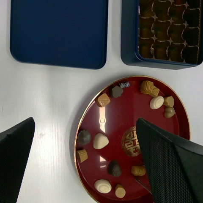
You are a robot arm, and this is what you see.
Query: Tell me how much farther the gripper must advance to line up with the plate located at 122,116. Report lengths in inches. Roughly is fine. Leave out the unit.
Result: 5
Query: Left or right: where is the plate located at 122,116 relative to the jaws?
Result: right
